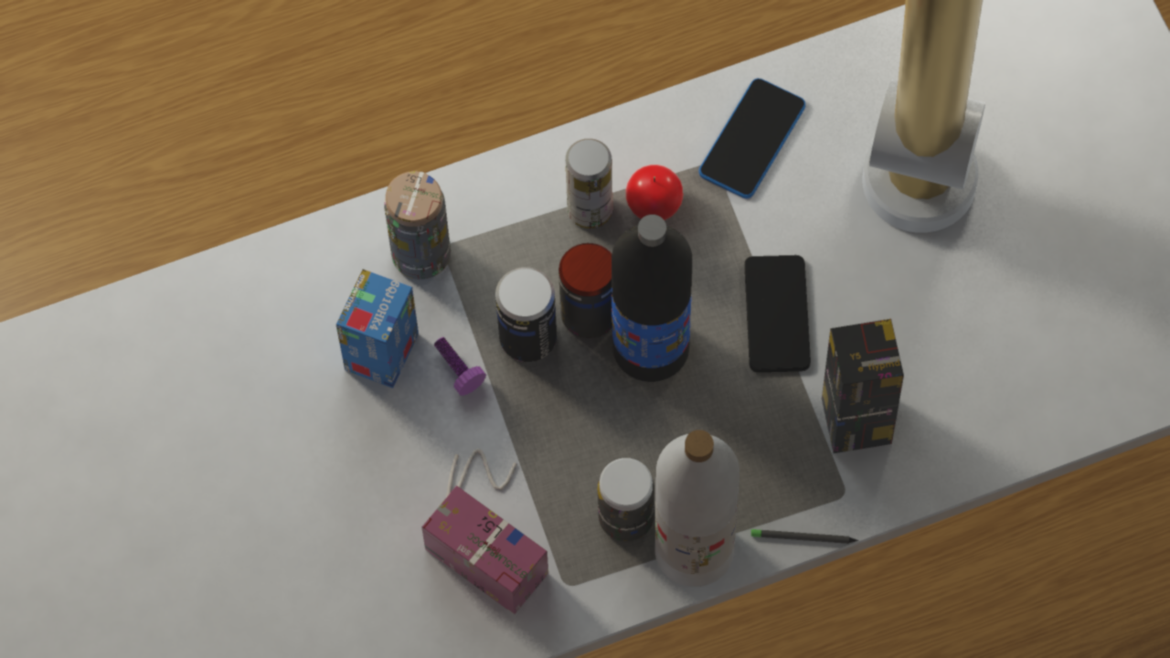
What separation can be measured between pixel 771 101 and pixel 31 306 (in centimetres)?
126.2

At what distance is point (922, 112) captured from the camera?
12.251 ft

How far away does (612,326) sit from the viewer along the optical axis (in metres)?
3.869

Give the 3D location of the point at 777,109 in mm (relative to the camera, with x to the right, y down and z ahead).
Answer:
(226, -258, 4053)

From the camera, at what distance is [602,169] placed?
388.3 centimetres

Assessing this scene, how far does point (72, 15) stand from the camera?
499.4 cm

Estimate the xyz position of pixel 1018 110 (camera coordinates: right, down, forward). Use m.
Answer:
(0.510, -0.258, 4.058)

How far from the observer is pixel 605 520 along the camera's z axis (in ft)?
12.481

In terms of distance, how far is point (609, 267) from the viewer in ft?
12.617

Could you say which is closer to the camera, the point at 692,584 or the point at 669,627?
the point at 692,584

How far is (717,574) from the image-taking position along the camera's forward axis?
149.78 inches

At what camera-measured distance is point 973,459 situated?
152.63 inches

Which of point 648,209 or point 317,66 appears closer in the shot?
point 648,209

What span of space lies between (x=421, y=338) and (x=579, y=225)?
0.749 feet

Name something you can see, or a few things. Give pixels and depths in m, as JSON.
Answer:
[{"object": "bolt", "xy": [461, 369], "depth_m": 3.902}]

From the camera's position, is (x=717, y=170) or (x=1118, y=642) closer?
(x=717, y=170)

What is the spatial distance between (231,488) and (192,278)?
26.7cm

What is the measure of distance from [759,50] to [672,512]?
4.770 ft
